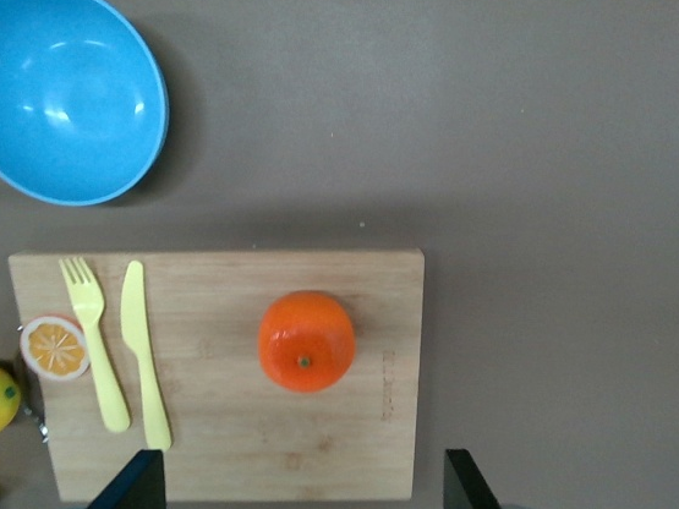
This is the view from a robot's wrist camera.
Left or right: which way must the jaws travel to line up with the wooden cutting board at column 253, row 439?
left

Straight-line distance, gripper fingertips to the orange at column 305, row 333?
17.5cm

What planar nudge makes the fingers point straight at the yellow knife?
left 15.5cm and up 1.0cm

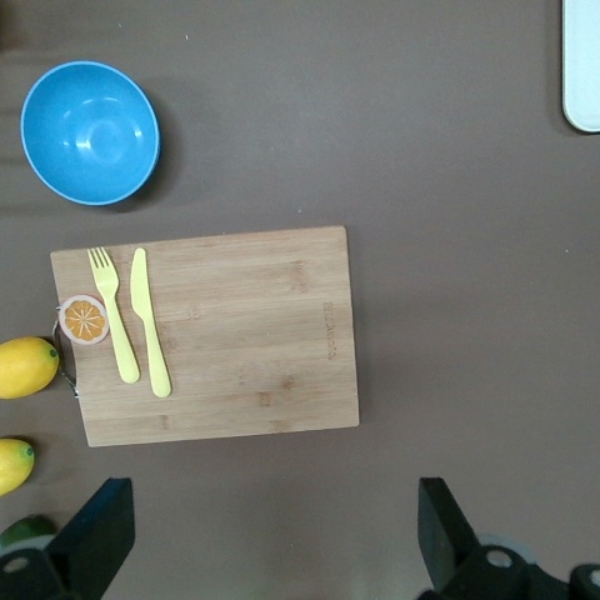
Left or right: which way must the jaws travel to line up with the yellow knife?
left

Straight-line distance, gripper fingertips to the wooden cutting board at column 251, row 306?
39.3cm

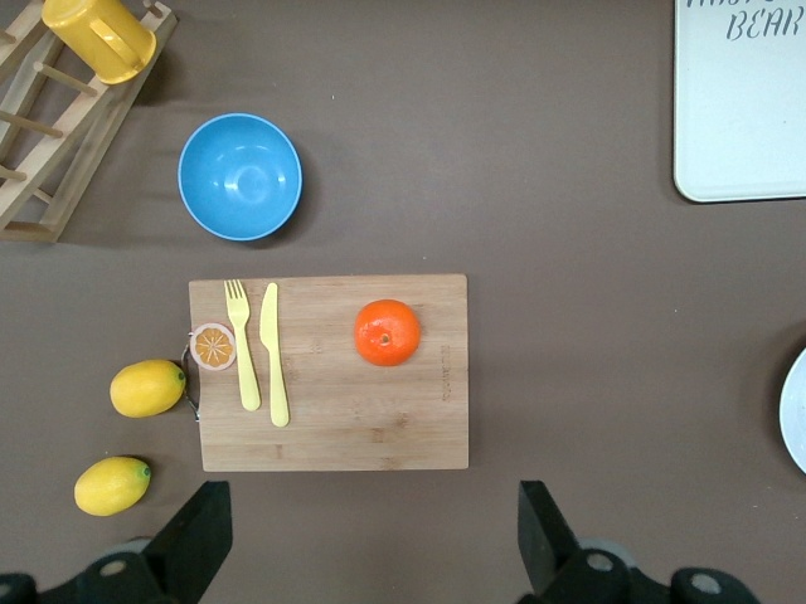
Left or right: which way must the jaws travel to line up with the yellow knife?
left

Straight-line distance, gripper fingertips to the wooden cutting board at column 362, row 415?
43.7cm

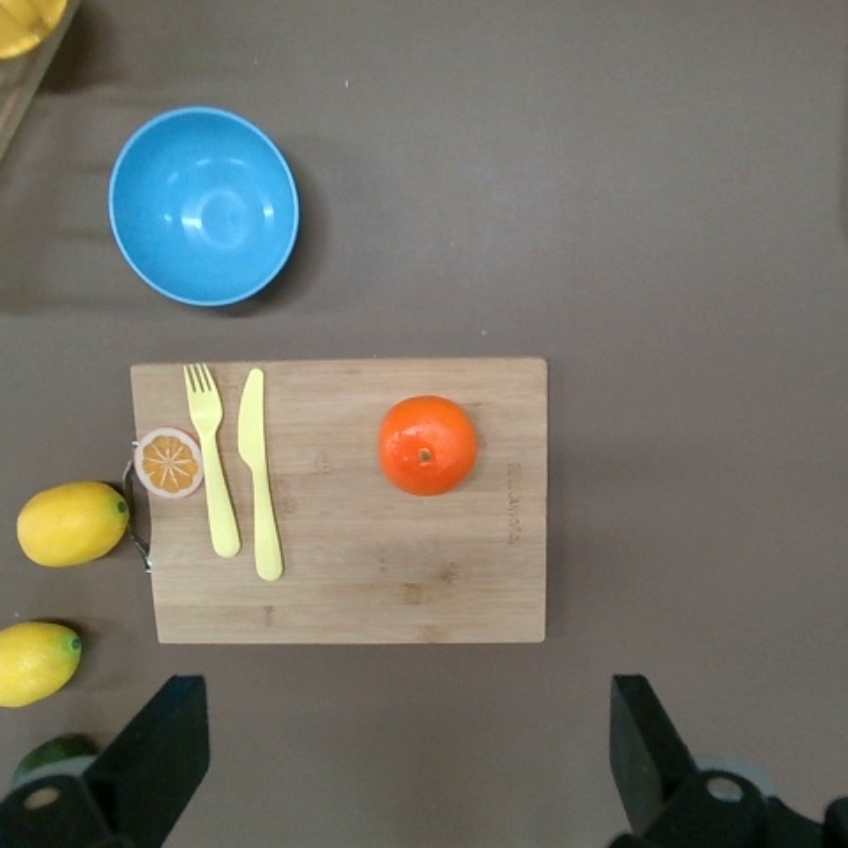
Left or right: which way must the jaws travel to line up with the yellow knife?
left

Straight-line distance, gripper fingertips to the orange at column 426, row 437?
33.4cm

